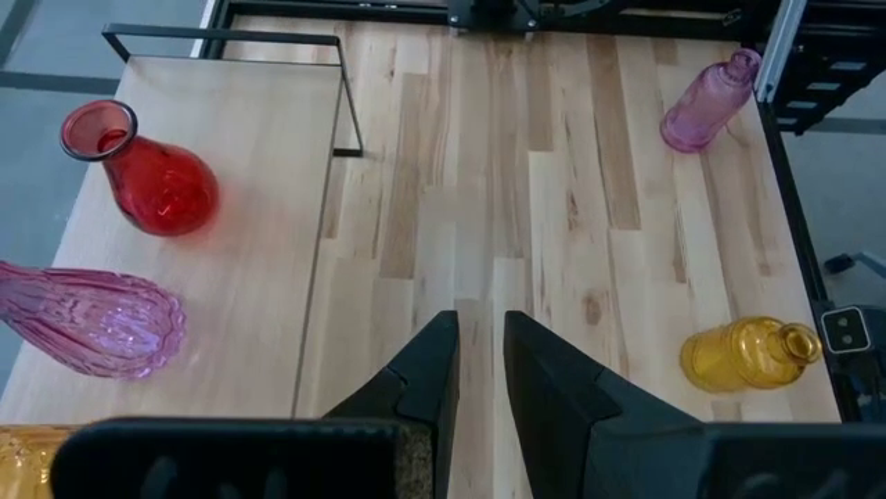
In the picture, if the pink vase at (97, 316) slid a little to the right, would the sideways gap between the pink vase at (97, 316) and the yellow vase at (755, 352) widen? -> No
With left and right reversed by mistake, which of the yellow vase at (755, 352) or the red vase at (164, 186) would be picked as 'the one on the left'? -> The yellow vase
Would it be wrong to say the red vase at (164, 186) is in the left half of the picture? -> No
